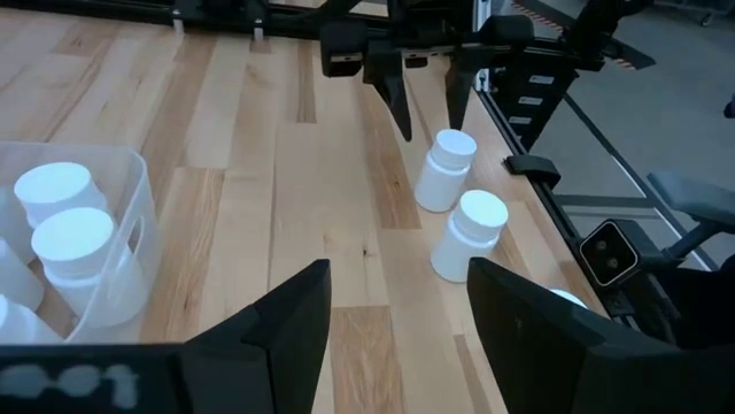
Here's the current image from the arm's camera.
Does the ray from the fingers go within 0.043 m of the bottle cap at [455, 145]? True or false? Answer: false
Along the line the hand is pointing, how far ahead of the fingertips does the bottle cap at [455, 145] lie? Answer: about 0.217 m
